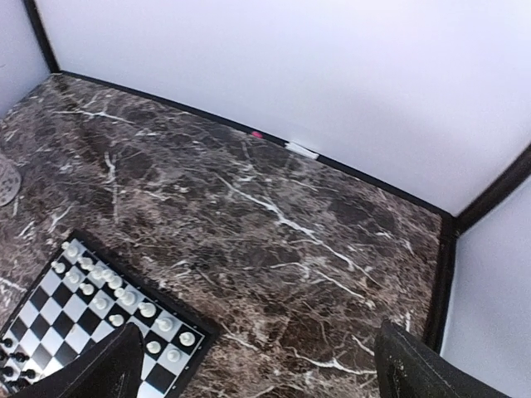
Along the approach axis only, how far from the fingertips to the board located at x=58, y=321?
5.6 inches
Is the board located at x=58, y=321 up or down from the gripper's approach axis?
down
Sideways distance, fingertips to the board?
11.2 inches left
